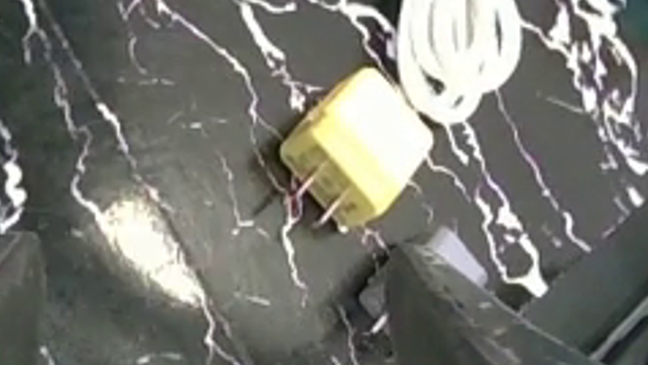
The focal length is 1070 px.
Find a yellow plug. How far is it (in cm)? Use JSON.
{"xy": [363, 143], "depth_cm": 38.2}
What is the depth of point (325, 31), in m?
0.428
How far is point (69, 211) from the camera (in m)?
0.348
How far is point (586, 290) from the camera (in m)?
0.464
